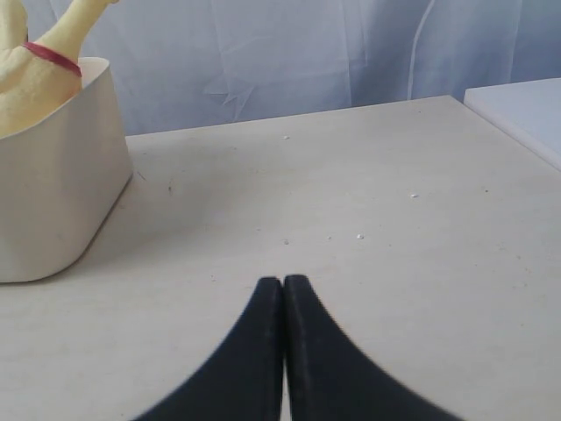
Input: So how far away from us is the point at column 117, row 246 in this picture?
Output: The camera is separated from the point at column 117, row 246 by 43.8 centimetres.
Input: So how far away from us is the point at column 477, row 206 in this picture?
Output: The camera is separated from the point at column 477, row 206 by 44.4 centimetres.
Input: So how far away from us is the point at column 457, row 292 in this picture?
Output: The camera is separated from the point at column 457, row 292 by 35.0 centimetres.
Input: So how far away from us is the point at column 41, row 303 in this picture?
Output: The camera is separated from the point at column 41, row 303 by 37.9 centimetres.
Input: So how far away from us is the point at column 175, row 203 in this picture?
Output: The camera is separated from the point at column 175, row 203 by 49.4 centimetres.
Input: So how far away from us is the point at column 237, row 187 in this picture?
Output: The camera is separated from the point at column 237, row 187 by 51.4 centimetres.
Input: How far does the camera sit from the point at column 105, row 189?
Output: The point at column 105, row 189 lies at roughly 46.6 centimetres from the camera.
